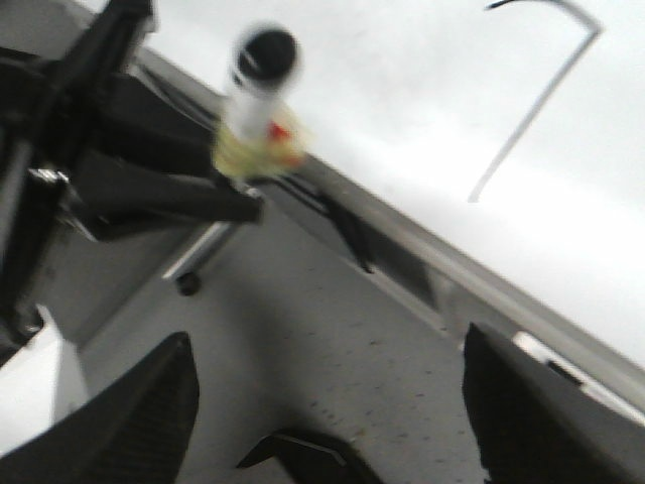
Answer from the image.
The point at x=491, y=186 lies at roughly 263 mm from the camera.
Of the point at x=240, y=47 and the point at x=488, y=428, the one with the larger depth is the point at x=240, y=47.
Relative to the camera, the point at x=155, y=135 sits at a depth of 200 mm.
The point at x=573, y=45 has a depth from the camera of 216 mm.
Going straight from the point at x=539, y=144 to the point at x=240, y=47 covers 167 mm.
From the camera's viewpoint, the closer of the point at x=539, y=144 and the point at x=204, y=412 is the point at x=539, y=144.
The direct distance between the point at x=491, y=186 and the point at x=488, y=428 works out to 183 mm.
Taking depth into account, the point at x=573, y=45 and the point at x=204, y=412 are 1221 mm apart.
